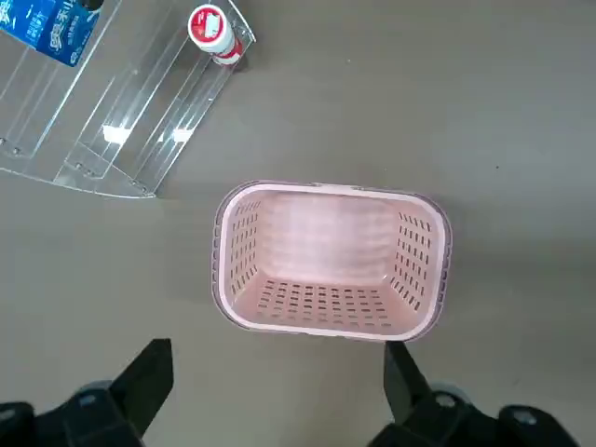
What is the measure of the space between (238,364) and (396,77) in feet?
1.894

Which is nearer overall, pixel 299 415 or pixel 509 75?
pixel 509 75

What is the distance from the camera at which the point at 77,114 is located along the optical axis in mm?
611

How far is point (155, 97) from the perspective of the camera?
604 mm

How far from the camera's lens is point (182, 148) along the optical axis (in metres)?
0.618

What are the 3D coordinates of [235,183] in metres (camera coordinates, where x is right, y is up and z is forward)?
(-0.111, 0.077, 0.625)

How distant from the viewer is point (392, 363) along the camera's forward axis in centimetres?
12.3

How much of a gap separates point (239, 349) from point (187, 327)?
0.345 ft

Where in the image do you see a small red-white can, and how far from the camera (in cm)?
(212,32), 47.5 cm

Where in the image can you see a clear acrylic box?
[122,103]

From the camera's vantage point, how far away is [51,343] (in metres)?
0.685

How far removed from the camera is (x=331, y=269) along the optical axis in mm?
635

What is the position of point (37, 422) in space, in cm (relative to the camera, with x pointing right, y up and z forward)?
(-7.0, -5.2, 9.5)

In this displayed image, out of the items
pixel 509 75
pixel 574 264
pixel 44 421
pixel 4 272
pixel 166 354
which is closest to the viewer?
pixel 44 421

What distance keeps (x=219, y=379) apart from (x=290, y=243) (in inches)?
11.73

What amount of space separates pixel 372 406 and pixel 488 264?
1.107 feet

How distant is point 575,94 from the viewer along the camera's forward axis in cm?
57.8

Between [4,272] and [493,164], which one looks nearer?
[493,164]

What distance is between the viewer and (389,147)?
23.78 inches
